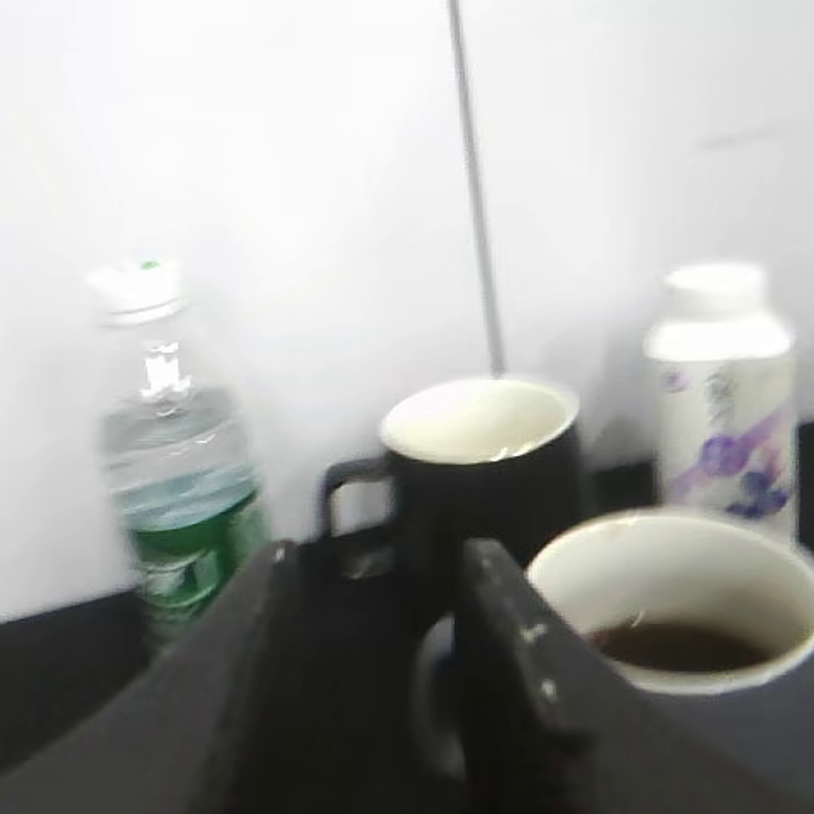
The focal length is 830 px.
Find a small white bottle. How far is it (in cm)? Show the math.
Location: (721, 360)
Edge pixels: (717, 263), (724, 510)
Apparent span = sqrt((724 - 717)^2 + (510 - 263)^2) = 247 px
Actual span: about 11.1 cm
Depth = focal length * actual span / apparent span = 830 * 11.1 / 247 = 37.3 cm
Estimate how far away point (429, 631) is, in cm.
34.0
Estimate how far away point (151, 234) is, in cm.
38.4
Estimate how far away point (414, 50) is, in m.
0.387
